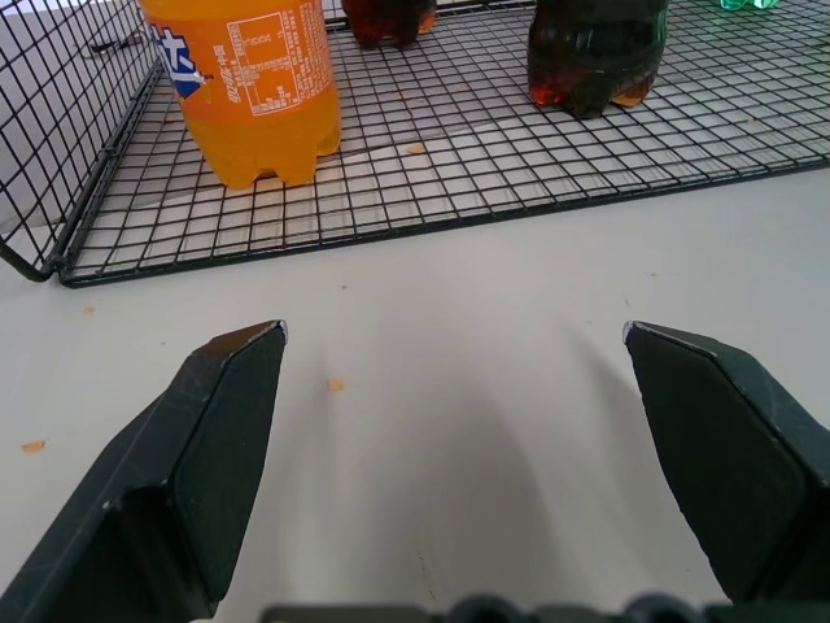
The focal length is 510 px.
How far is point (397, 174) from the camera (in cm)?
22.8
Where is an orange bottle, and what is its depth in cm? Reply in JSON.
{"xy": [248, 91], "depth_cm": 19.2}
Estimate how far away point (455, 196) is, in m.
0.211
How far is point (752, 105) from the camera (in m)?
0.250
